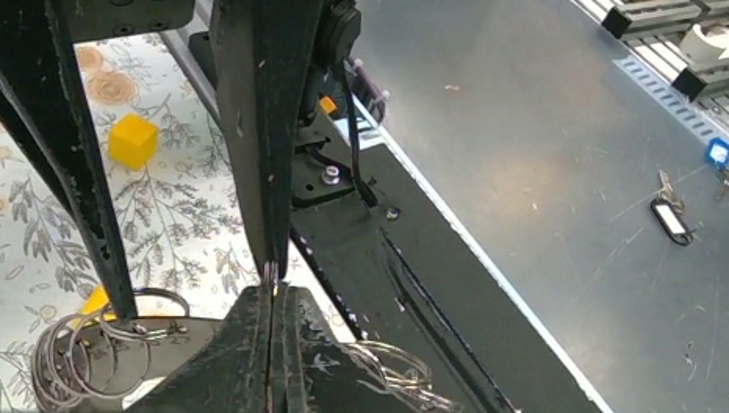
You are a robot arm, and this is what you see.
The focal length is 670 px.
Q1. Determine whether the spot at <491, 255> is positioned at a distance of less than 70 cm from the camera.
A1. Yep.

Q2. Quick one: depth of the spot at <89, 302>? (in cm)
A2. 38.4

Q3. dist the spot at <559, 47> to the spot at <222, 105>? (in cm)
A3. 65.2

